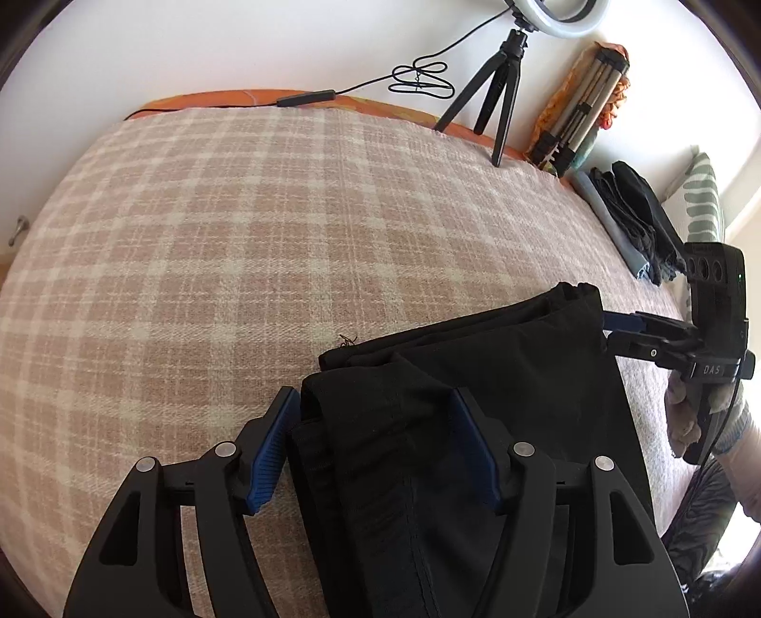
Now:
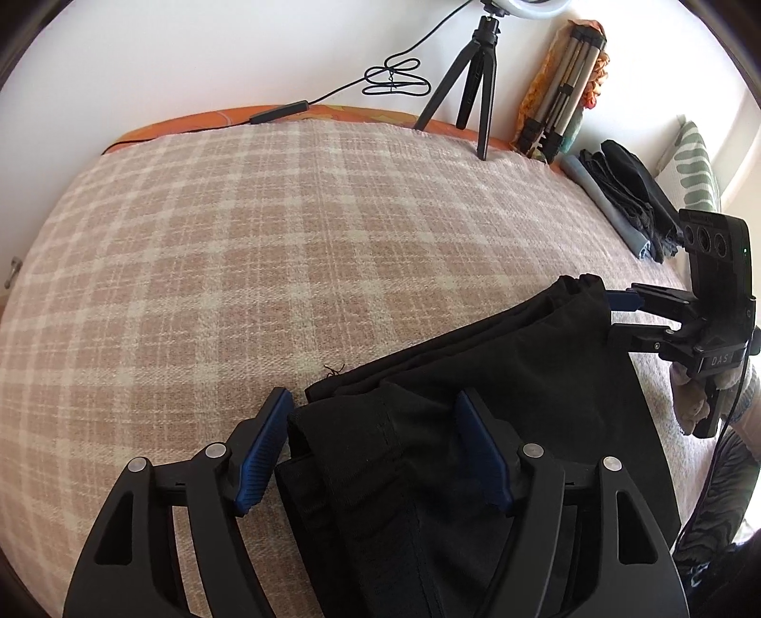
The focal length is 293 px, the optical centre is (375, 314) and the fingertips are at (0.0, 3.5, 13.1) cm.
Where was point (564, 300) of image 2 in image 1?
[561, 304]
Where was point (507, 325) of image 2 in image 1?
[506, 319]
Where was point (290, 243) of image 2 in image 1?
[313, 222]
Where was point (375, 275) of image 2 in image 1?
[390, 259]
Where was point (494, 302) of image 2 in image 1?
[496, 298]
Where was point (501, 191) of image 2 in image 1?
[510, 198]
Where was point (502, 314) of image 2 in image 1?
[503, 310]
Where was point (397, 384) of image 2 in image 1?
[406, 359]
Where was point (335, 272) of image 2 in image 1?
[353, 253]
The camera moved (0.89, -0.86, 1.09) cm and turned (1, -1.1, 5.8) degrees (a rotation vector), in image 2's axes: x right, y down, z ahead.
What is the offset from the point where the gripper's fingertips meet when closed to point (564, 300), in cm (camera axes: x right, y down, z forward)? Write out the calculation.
Match in image 1: (561, 304)
Lens distortion: too large to triangulate
Depth ≈ 15.9 cm
Right of the camera ≈ 12.1 cm
Down from the camera ≈ -0.9 cm
From the fingertips = (right, down, depth) − fingertips = (12.1, -0.9, 15.9) − (0.0, 3.5, 13.1) = (12.1, -4.4, 2.8) cm
Would closing now pinch that exact spot? no
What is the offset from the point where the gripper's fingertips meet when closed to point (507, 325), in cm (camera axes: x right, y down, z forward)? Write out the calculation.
Match in image 1: (506, 319)
Lens distortion: too large to triangulate
Depth ≈ 14.2 cm
Right of the camera ≈ 6.9 cm
Down from the camera ≈ 0.6 cm
From the fingertips = (right, down, depth) − fingertips = (6.9, 0.6, 14.2) − (0.0, 3.5, 13.1) = (6.9, -2.9, 1.1) cm
Would closing now pinch that exact spot? no
